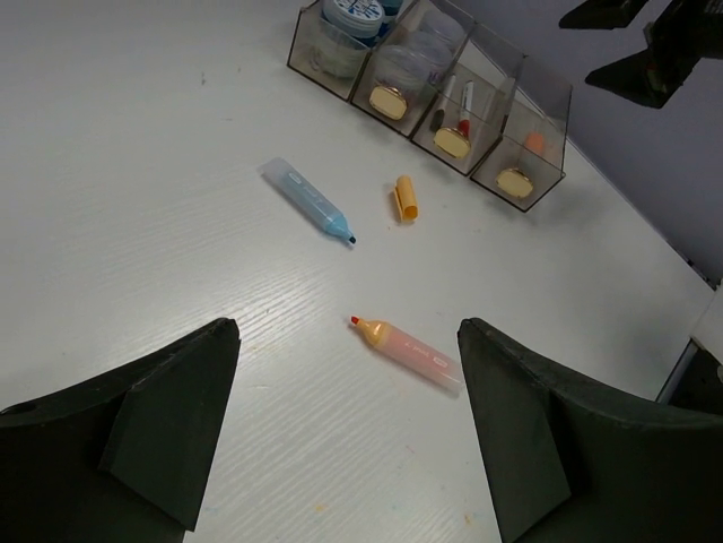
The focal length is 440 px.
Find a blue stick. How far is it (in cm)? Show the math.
Position in the image: (311, 201)
Edge pixels: (268, 162), (355, 243)
Apparent size = sqrt((355 - 268)^2 + (243 - 162)^2) = 119 px
Physical size ≈ 10.5 cm
Distance from the camera = focal length * physical size / apparent size = 440 * 10.5 / 119 = 38.8 cm
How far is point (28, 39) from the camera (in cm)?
36.6
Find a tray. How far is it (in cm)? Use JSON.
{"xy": [548, 141], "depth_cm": 56.6}
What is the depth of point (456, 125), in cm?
45.7
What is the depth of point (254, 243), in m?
0.350
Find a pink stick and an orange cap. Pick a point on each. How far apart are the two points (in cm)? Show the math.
Pink stick: pixel (407, 348), depth ≈ 34.1 cm
Orange cap: pixel (404, 197), depth ≈ 41.9 cm
Difference across the image ≈ 13.1 cm
Depth difference = 41.9 - 34.1 = 7.8 cm
Distance = sqrt(difference across the image^2 + depth difference^2) = sqrt(13.1^2 + 7.8^2) = 15.2 cm
